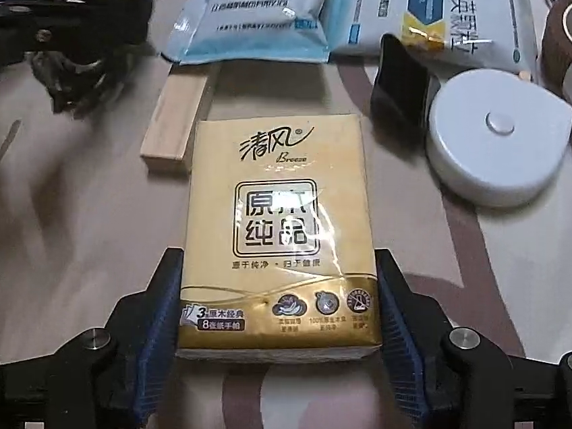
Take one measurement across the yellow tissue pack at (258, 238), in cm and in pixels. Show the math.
Actual size: about 4.8 cm
Edges: (186, 238), (372, 238)
Apparent size = 372 - 186 = 186 px
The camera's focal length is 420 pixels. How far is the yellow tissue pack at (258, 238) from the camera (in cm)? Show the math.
Distance from the camera = focal length * actual size / apparent size = 420 * 4.8 / 186 = 10.8 cm
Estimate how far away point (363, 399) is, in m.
0.10
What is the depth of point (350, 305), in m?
0.10
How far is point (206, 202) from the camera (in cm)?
11.2
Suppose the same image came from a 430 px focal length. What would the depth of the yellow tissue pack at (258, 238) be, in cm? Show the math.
Distance from the camera = focal length * actual size / apparent size = 430 * 4.8 / 186 = 11.1 cm
